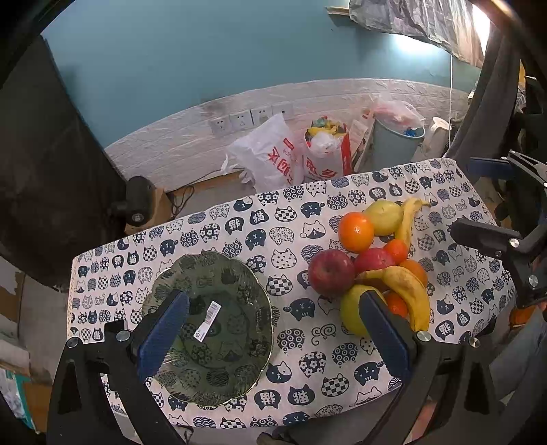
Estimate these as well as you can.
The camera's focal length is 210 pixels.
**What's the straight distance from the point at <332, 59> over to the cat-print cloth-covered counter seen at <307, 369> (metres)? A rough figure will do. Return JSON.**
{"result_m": 0.94}

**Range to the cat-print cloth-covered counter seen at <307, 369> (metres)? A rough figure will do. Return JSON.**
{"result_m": 0.25}

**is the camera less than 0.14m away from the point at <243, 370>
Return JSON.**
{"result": false}

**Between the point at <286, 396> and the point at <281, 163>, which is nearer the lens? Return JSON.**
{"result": "point at <286, 396>"}

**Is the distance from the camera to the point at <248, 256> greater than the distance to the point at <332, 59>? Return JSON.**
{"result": false}

